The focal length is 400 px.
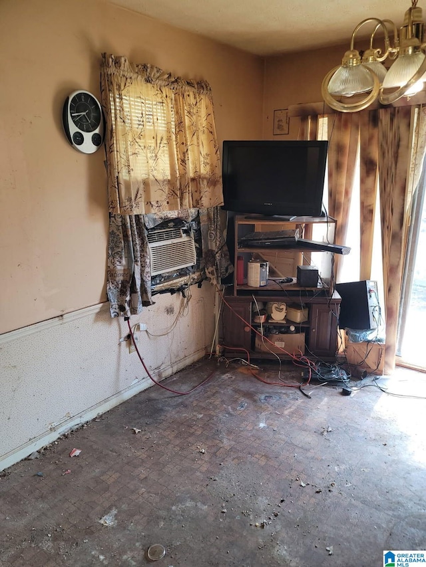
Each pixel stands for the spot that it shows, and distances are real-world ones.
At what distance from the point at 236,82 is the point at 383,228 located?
1.74 meters

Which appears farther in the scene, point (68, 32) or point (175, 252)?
point (175, 252)

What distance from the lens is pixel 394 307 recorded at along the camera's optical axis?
3.20 meters

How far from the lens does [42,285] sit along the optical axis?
7.43 feet

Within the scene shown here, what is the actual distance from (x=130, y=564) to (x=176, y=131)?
8.33 ft

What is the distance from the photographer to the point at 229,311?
3.46 m

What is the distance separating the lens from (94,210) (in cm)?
249

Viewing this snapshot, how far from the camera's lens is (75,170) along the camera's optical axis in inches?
92.0

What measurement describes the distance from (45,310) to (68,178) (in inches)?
30.8

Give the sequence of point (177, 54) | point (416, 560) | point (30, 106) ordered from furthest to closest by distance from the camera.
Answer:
point (177, 54) > point (30, 106) > point (416, 560)

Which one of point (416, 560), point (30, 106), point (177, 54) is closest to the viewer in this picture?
point (416, 560)

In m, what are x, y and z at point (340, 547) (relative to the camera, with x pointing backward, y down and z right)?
(-1.75, 1.17, 0.56)

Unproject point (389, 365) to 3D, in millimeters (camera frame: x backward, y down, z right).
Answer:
(-3277, 677, 1456)

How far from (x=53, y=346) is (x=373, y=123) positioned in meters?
2.81

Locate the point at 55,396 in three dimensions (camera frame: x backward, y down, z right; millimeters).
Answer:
(-2430, 694, -965)

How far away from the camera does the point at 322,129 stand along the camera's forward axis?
335cm

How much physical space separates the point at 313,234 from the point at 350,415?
5.32 ft

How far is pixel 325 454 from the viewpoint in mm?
2332

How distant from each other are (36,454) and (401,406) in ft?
7.99

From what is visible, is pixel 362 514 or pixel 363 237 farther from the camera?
pixel 363 237

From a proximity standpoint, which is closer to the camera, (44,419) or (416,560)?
(416,560)

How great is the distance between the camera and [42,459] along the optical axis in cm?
230

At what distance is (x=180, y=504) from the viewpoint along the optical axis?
6.49ft
